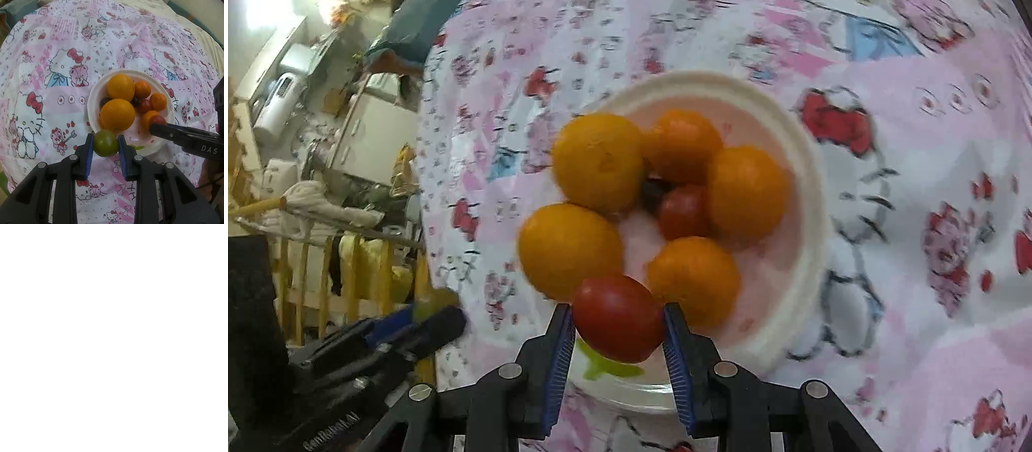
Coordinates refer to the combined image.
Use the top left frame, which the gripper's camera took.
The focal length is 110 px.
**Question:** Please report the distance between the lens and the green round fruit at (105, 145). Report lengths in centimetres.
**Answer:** 10.3

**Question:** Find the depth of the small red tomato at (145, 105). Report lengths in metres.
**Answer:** 0.221

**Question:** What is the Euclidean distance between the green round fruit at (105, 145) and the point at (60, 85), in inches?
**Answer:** 6.7

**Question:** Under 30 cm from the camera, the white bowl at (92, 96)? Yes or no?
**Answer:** Yes.

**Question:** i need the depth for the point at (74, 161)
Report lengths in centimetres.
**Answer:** 7.2

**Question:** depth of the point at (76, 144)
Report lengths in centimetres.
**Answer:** 18.5

